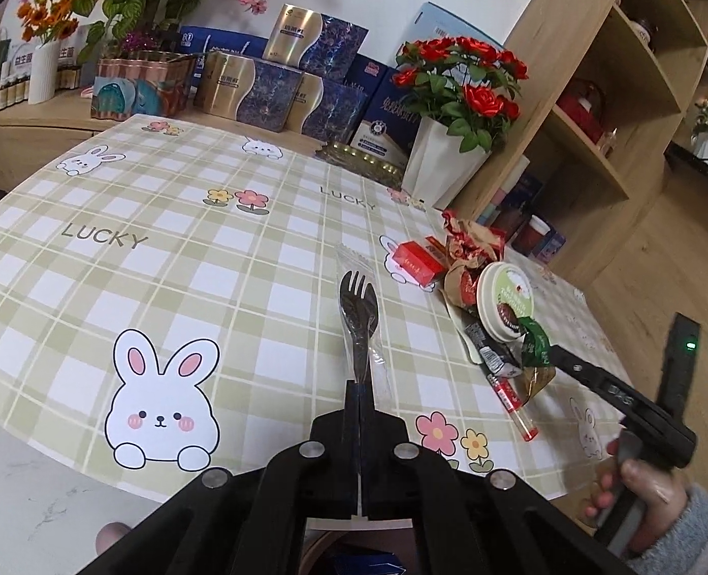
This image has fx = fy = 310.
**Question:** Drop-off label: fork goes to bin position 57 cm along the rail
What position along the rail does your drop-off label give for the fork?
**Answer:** The label gives 57 cm along the rail.

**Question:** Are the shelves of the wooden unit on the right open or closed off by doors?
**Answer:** Open, without doors

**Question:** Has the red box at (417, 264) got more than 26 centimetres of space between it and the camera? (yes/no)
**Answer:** yes

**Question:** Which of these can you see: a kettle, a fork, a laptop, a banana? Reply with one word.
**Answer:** Fork

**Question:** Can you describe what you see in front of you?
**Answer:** A table with a green and white checked cloth decorated with rabbits and flowers holds a dark fork and a pile of wrappers and other small items, with boxes and flowers behind and a hand holding a black device on the right.

